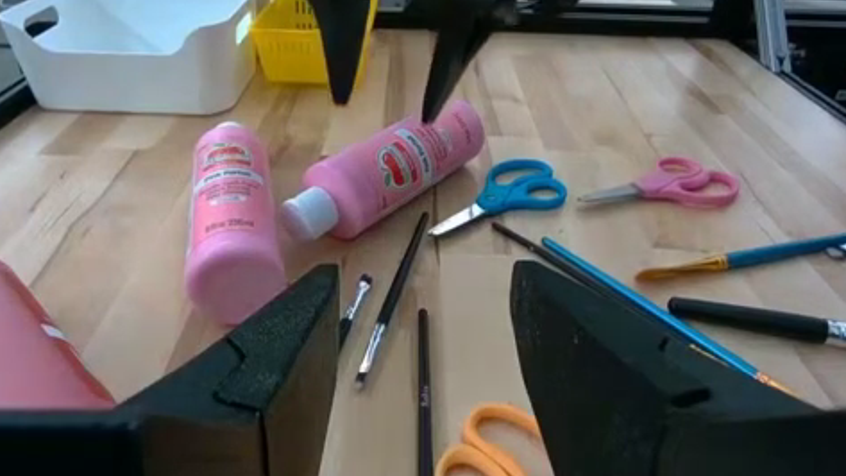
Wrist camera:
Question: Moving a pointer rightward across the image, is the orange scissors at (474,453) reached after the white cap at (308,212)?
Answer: yes

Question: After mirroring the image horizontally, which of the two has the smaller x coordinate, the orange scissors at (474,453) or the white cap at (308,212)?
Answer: the orange scissors

